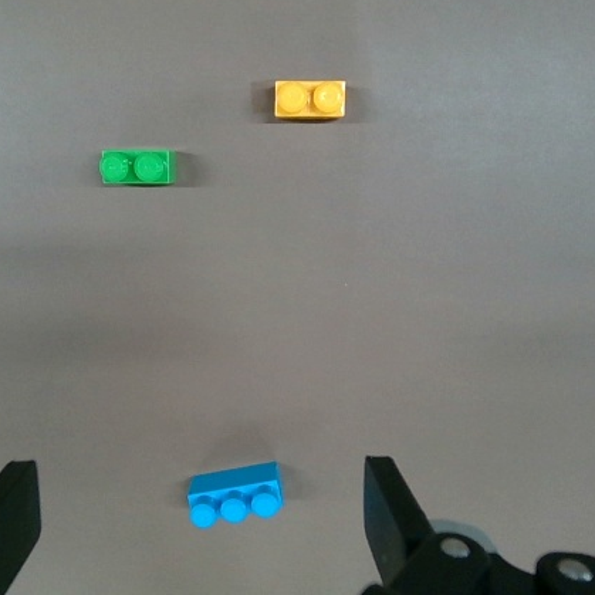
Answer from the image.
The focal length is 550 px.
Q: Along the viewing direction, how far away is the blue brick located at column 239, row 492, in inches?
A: 21.8in
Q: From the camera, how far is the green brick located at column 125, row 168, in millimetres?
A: 491mm
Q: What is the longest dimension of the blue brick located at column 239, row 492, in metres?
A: 0.095m
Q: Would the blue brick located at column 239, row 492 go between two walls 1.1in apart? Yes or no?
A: no
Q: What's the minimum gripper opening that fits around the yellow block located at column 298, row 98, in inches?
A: 1.3in
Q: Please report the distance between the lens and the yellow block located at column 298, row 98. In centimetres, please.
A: 48.5cm
